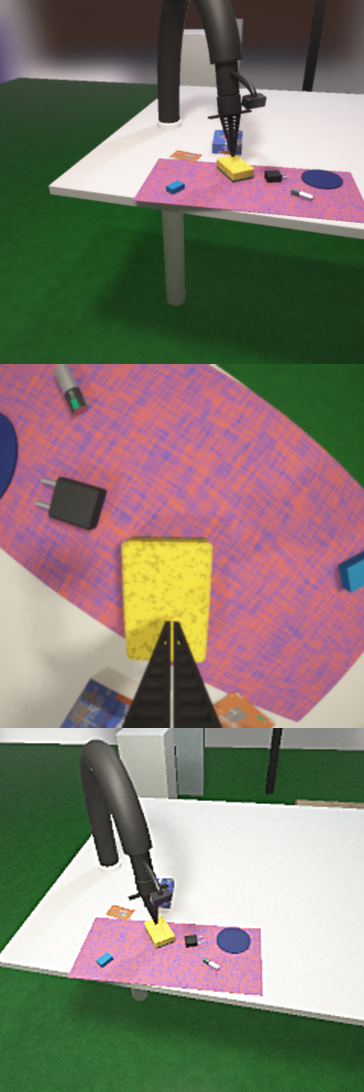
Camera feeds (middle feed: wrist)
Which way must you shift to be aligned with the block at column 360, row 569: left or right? Right.
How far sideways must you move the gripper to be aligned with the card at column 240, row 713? Right: 7.2 centimetres.
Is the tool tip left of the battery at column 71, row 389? No.
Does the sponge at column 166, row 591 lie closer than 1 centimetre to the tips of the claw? No.
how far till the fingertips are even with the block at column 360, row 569 3.3 centimetres.
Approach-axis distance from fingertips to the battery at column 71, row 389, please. 7.0 centimetres.
